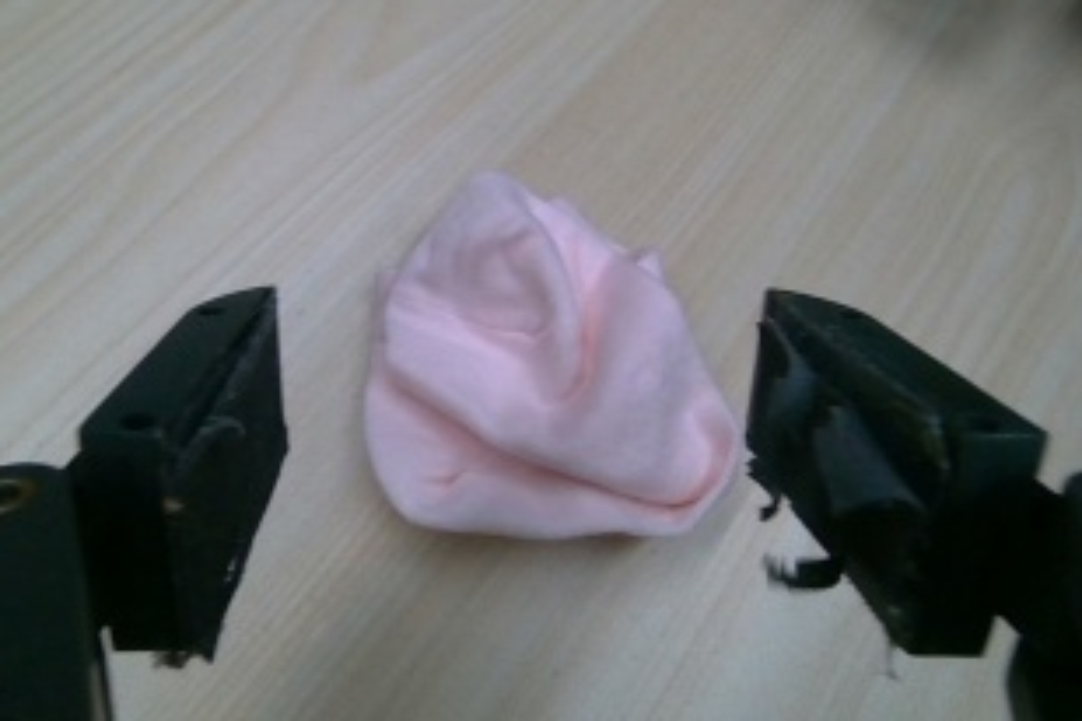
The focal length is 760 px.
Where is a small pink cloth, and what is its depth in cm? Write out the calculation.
Location: (555, 432)
Endpoints: (551, 204), (551, 537)
Size in pixels = 537 − 204 = 333 px
Real size ≈ 8.6 cm
Depth = focal length × real size / size in pixels = 760 × 8.6 / 333 = 19.6 cm
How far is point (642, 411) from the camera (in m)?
0.185
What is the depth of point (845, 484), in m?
0.081
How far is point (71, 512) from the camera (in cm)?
6.6
